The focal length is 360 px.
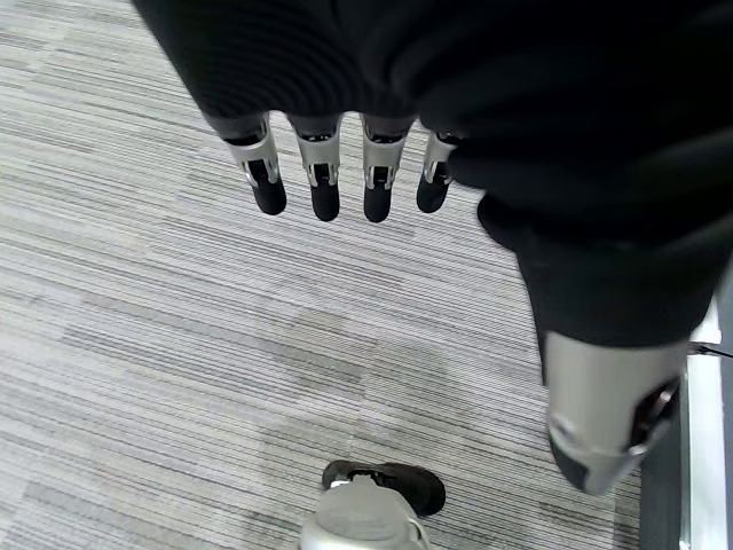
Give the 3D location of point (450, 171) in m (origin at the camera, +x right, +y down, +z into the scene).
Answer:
(0.014, -0.023, 0.065)

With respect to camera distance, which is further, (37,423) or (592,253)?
(37,423)

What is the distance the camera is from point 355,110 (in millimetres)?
85

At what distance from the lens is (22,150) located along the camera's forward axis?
75.4 centimetres

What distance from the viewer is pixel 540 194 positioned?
0.047 metres

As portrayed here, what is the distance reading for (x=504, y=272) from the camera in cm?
71.3

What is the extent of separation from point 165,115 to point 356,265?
0.561 meters

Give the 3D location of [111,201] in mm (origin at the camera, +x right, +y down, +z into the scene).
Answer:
(-527, -191, 719)

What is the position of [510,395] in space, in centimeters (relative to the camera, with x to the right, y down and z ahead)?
(23.8, 17.5, 63.2)

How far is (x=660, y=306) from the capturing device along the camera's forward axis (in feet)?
0.127

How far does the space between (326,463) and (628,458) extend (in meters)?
0.585

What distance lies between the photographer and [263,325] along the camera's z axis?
646 mm

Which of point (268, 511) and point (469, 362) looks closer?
point (268, 511)

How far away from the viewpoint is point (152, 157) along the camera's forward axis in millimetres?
760

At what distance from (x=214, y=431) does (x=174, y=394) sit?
0.306 feet

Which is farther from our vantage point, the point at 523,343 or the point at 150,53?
the point at 150,53

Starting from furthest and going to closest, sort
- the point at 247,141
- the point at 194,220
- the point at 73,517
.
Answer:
the point at 194,220
the point at 73,517
the point at 247,141

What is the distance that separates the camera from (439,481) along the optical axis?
22.61 inches

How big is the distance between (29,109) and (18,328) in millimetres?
533

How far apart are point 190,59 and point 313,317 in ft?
1.978

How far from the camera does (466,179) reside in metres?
0.061

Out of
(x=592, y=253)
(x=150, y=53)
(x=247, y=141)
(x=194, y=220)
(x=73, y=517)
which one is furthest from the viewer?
(x=150, y=53)

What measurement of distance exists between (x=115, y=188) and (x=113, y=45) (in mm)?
435
